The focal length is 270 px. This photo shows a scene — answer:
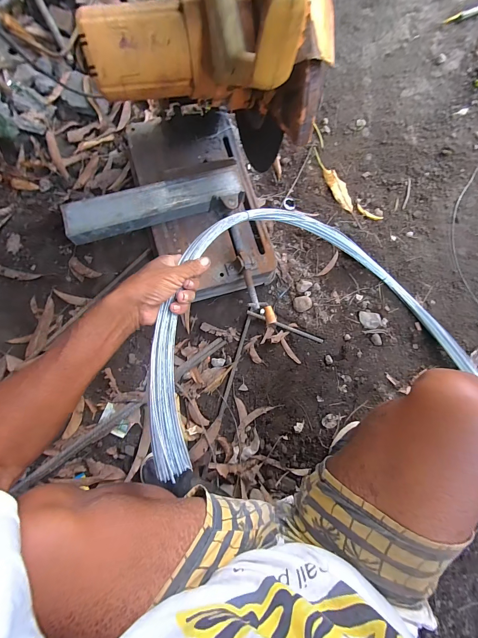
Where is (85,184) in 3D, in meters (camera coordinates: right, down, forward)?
(-0.393, -0.343, 0.694)

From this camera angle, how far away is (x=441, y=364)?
692 millimetres

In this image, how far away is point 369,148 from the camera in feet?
2.610

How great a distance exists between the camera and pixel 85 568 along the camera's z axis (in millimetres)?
275

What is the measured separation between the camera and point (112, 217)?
0.579m

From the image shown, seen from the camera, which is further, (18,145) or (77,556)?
(18,145)

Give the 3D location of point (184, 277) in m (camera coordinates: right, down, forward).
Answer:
(-0.073, -0.055, 0.366)

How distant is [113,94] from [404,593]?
30.74 inches

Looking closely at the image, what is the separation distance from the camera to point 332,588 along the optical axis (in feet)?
0.966

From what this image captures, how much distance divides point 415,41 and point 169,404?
3.956 feet

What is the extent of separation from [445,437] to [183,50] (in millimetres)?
581

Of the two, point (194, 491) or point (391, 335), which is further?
point (391, 335)

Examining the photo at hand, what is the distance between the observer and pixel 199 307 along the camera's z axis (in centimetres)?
70.0

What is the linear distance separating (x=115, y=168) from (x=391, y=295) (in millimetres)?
798

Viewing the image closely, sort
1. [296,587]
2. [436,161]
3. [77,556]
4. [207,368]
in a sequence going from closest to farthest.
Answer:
[77,556], [296,587], [207,368], [436,161]

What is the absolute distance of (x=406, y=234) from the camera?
763 millimetres

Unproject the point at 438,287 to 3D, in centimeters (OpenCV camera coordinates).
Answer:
(54.6, -8.6, 74.4)

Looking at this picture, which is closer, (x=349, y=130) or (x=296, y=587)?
(x=296, y=587)

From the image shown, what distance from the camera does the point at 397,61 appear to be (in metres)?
0.813

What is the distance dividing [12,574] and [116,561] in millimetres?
125

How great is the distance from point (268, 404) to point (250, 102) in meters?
0.611

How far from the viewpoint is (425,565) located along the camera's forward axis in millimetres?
327

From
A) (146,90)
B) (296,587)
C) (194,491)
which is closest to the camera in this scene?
(296,587)
